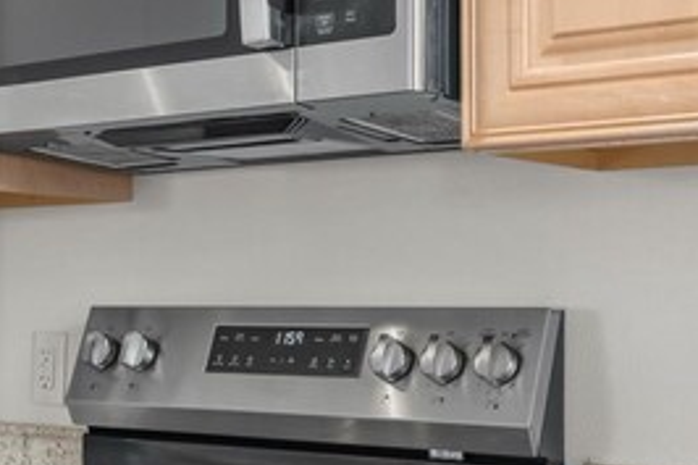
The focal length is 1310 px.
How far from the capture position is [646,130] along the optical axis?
1.31m

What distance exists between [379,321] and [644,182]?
15.1 inches

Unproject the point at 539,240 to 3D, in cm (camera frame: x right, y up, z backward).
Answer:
(24, -1, -170)

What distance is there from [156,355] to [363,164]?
0.42 meters

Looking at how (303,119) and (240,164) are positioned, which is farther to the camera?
(240,164)

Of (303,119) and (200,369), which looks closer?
(303,119)

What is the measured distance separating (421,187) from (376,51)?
15.7 inches

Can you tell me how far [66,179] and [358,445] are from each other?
64cm

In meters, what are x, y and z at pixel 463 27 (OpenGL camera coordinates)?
(0.12, 0.22, -1.43)

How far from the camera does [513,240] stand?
1.72 meters

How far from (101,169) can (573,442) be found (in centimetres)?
85

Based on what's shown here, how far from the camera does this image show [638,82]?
1.31 metres

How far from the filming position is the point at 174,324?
192cm

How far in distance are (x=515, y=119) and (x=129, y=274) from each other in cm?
89

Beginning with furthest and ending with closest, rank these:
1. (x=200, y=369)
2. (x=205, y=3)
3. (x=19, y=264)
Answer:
(x=19, y=264), (x=200, y=369), (x=205, y=3)

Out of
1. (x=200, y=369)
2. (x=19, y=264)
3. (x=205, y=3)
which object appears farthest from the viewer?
(x=19, y=264)

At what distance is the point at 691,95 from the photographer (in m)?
1.28

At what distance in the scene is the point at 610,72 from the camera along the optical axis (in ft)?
4.36

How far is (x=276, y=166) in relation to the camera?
1.93 metres

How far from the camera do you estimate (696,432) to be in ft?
5.16

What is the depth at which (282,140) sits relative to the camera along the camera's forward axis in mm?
1733

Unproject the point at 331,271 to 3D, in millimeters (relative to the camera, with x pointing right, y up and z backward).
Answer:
(-25, -56, -1865)

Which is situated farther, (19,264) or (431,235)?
(19,264)
